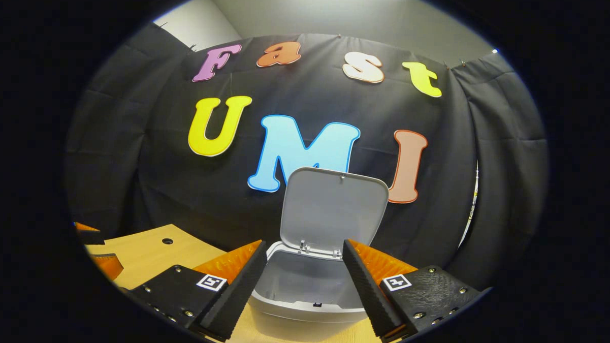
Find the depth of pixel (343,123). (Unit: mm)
around 517 mm

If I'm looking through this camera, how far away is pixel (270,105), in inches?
around 21.7 in

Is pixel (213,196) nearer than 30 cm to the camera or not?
no

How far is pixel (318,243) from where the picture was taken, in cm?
around 28.1 cm

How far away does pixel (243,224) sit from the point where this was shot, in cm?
around 55.3 cm

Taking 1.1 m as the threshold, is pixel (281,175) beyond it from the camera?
no

